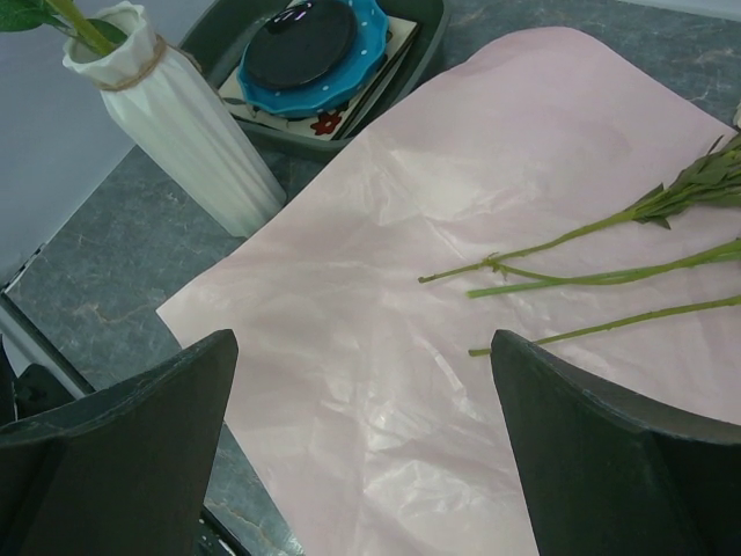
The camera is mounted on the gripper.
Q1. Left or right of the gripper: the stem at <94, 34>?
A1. left

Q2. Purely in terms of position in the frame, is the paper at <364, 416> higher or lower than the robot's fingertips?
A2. lower

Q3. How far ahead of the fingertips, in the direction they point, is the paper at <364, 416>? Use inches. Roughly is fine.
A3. 3 inches

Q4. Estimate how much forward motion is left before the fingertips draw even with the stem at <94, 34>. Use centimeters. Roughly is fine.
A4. 27 centimeters

